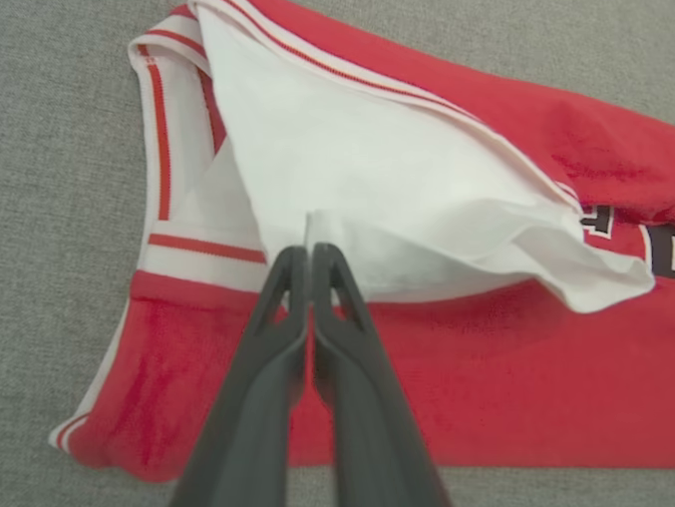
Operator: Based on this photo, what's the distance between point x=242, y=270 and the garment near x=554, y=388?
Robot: Around 122 millimeters, point to point.
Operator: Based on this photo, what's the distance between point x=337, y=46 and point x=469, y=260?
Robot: Around 101 millimeters, point to point.
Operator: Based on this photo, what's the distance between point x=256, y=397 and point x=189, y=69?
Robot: Around 148 millimeters, point to point.
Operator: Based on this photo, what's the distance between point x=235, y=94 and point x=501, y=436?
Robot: Around 144 millimeters, point to point.
